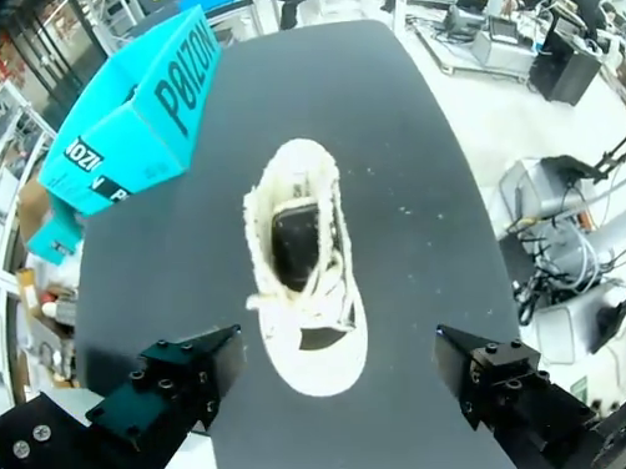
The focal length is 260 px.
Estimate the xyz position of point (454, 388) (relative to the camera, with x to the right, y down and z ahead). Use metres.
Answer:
(0.055, 0.061, 0.080)

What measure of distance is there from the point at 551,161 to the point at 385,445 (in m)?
1.032

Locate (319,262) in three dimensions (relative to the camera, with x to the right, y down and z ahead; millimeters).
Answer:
(5, 20, 188)

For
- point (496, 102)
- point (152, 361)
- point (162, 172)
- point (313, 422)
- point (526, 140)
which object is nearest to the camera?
point (152, 361)

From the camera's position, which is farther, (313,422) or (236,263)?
(236,263)

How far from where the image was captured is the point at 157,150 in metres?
0.314

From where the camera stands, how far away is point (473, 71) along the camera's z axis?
1318 millimetres

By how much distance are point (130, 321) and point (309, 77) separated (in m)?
0.482

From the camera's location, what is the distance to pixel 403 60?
1.310 feet

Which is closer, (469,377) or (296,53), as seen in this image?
(469,377)

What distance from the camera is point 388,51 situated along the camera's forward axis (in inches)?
16.40

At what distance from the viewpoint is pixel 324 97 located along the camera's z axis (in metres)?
0.379

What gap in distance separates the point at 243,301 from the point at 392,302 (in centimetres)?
16.0

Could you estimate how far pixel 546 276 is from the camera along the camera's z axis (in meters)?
0.711

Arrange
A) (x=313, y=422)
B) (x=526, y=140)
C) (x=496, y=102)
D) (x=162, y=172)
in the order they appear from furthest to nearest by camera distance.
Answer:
1. (x=496, y=102)
2. (x=526, y=140)
3. (x=162, y=172)
4. (x=313, y=422)

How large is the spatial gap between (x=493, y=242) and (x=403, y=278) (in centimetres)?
12.0

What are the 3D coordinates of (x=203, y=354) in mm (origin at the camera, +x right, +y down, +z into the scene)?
(-35, 37, 71)

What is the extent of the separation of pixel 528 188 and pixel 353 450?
0.999 metres

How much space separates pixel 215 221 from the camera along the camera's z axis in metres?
0.326

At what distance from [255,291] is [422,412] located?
0.724 feet

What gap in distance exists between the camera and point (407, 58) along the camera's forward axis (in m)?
0.403

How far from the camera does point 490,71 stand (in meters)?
1.284

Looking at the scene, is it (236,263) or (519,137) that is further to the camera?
(519,137)
